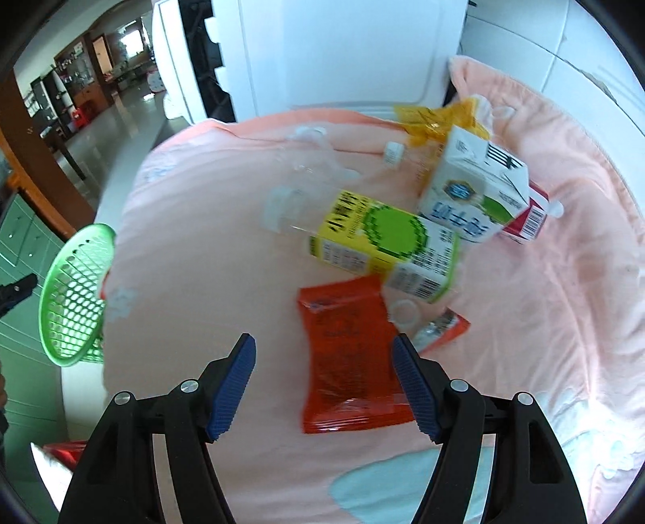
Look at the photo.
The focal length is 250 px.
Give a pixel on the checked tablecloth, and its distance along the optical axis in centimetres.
I don't see a checked tablecloth.
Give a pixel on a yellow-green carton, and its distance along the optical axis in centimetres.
(383,250), 16.2 cm
